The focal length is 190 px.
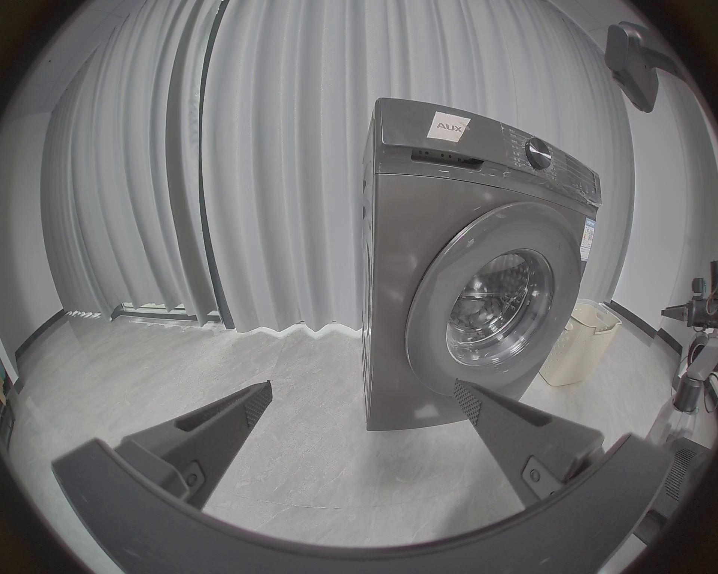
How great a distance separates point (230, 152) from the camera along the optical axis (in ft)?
2.138

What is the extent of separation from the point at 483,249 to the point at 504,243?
4.7cm

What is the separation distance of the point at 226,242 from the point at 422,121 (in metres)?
0.925

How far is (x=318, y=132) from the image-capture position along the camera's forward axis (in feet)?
2.190

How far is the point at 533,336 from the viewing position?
0.407 metres

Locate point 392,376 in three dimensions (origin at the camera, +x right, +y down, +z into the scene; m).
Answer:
(0.082, 0.210, 0.425)

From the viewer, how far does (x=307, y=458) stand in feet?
1.516

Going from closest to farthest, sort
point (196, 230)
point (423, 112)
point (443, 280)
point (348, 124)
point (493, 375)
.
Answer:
point (423, 112) < point (443, 280) < point (493, 375) < point (348, 124) < point (196, 230)

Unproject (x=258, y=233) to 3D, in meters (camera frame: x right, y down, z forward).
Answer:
(-0.444, -0.238, 0.799)

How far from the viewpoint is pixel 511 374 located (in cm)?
45.9

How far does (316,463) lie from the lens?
0.450 meters

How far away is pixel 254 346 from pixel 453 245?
1.028m

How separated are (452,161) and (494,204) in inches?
4.13

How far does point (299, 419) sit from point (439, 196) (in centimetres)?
76.5

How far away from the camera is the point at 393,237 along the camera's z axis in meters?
0.298

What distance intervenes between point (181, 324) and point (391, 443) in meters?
1.472

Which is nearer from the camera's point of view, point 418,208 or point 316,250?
point 418,208

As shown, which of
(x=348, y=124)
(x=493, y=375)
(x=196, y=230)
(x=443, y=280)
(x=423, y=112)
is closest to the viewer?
(x=423, y=112)

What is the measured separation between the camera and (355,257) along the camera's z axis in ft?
2.827

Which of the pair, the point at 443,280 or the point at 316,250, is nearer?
the point at 443,280

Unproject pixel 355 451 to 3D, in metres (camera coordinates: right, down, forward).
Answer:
(-0.005, 0.515, 0.489)

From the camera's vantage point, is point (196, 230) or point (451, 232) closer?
point (451, 232)

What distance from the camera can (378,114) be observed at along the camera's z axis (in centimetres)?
22.2
